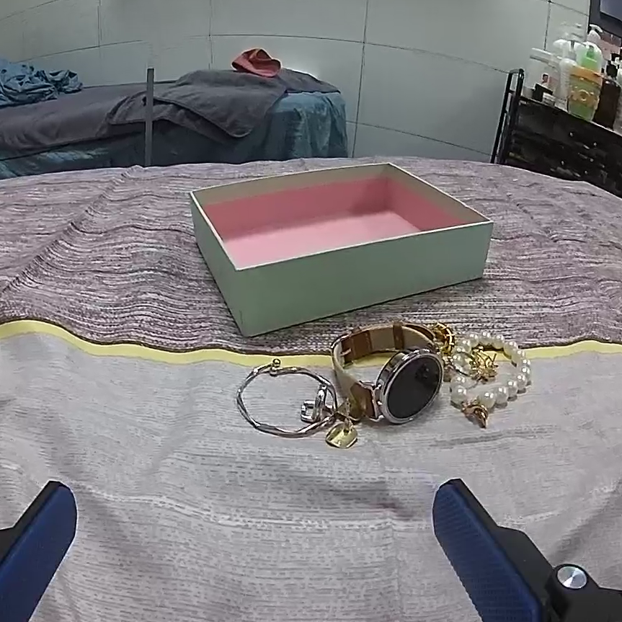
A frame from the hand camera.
Does the round dark-faced watch have a width larger than 0.026 m?
(A) No (B) Yes
B

how far is it the box @ [378, 217] to the round dark-faced watch @ [410, 380]
(A) 0.527 m (B) 0.250 m
B

